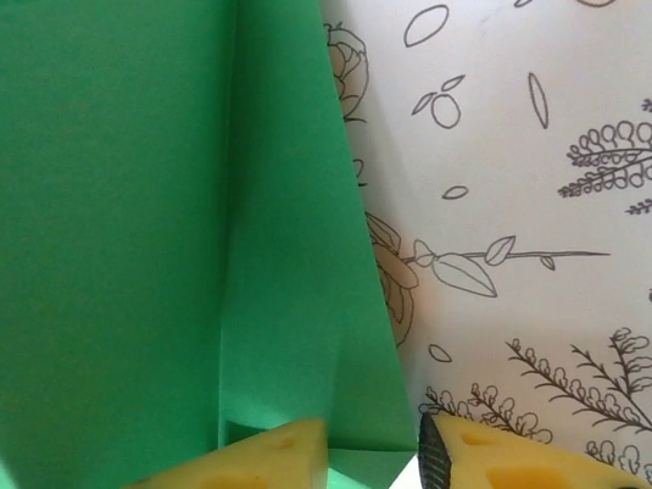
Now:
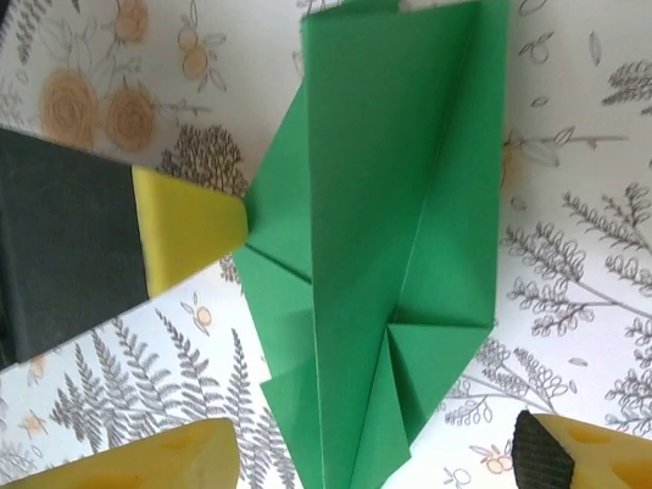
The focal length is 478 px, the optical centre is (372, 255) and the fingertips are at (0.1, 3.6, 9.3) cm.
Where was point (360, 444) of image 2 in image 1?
out of view
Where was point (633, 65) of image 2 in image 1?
[608, 127]
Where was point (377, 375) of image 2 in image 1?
out of view
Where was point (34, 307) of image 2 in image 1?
out of view
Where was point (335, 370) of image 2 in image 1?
out of view
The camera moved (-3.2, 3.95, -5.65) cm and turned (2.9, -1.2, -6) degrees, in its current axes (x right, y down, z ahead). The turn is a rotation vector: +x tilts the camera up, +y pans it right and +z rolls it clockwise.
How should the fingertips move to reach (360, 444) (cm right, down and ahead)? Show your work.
In image 1: out of view, so can't triangulate
Estimated depth: about 16.5 cm
Right of the camera = (x - centre x) * depth / focal length = (360 - 372) * 16.5 / 478 = -0.4 cm
Down from the camera = (y - centre y) * depth / focal length = (444 - 255) * 16.5 / 478 = 6.5 cm
From the fingertips = (right, down, depth) - fingertips = (-0.4, 6.5, 16.5) - (0.1, 3.6, 9.3) = (-0.5, 2.9, 7.2) cm
Between the fingers? no
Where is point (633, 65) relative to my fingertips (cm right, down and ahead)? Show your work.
In image 1: (608, 127)
Lens distortion: small
With the camera's turn undone = (608, 127) rotated by (-2.9, 1.2, 6) degrees = (629, 177)
Disparity in y = 177 - 65 = 112 px
Pixels from centre = 177 - 255 = -78 px
Depth = (focal length * move down - pixels from centre * move ahead) / disparity = (478 * 3.95 - (-78) * (-5.65)) / 112 = (1888.1 - 440.7) / 112 = 1447.4 / 112 = 12.9 cm
Right of the camera = (x - centre x) * depth / focal length = (633 - 372) * 12.9 / 478 = 7.0 cm
Down from the camera = (y - centre y) * depth / focal length = (65 - 255) * 12.9 / 478 = -5.1 cm
From the fingertips = (right, down, depth) - fingertips = (7.0, -5.1, 12.9) - (0.1, 3.6, 9.3) = (6.9, -8.7, 3.6) cm
Between the fingers? no
